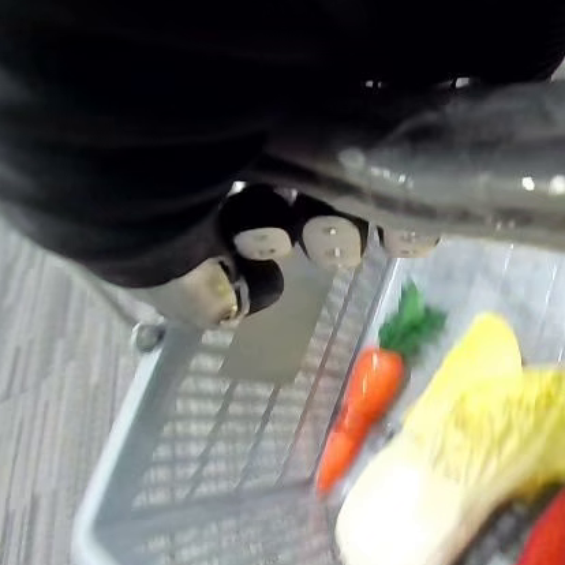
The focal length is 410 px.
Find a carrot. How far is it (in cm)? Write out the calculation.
Location: (363, 400)
Opposite edges: (319, 466), (424, 305)
Apparent size = √((424 − 319)² + (466 − 305)²) = 192 px
True size ≈ 15.8 cm
Distance from the camera = focal length × true size / apparent size = 410 × 15.8 / 192 = 33.7 cm
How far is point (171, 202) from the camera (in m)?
0.066
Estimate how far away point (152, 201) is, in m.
0.064
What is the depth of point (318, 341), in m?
0.329
